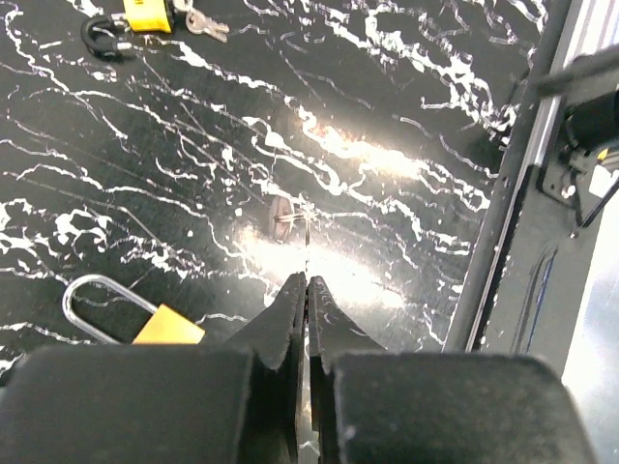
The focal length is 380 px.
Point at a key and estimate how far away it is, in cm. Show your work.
Pixel: (198, 23)
Edges: (186, 19), (228, 31)
Span in pixels = √((228 - 186)² + (31 - 19)²) = 44 px
Real span ≈ 4.0 cm
Depth = focal length · real span / span in pixels = 380 · 4.0 / 44 = 34.5 cm
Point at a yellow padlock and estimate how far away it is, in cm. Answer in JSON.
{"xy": [166, 328], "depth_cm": 32.0}
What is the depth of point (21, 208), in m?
0.312
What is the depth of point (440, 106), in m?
0.430
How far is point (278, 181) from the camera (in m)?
0.372
